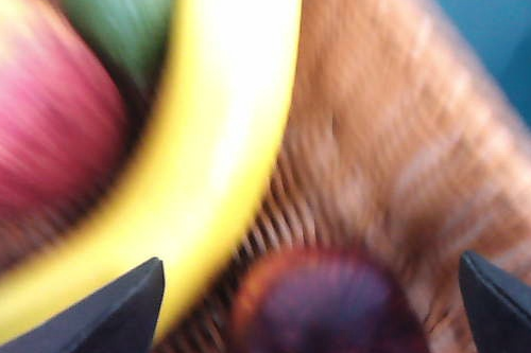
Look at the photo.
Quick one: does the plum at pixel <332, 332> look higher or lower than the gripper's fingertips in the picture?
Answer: The plum at pixel <332, 332> is lower in the picture.
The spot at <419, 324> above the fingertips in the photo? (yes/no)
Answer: No.
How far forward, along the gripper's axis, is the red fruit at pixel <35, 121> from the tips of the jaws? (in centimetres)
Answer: Approximately 3.2 centimetres.
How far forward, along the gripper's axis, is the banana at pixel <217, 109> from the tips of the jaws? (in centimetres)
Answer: Approximately 4.2 centimetres.
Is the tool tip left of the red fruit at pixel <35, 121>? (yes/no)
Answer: No
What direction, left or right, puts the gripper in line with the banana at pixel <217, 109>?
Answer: Pretty sure it's left.
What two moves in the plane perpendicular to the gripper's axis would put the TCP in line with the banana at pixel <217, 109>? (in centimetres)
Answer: The in-plane displacement from the gripper axis to the banana at pixel <217, 109> amounts to 3.1 centimetres to the left and 3.0 centimetres up.
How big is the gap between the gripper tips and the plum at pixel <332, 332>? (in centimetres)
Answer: Something like 1.8 centimetres.
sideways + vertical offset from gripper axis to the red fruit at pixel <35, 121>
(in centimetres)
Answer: You'd move 8.3 centimetres to the left and 2.9 centimetres up.
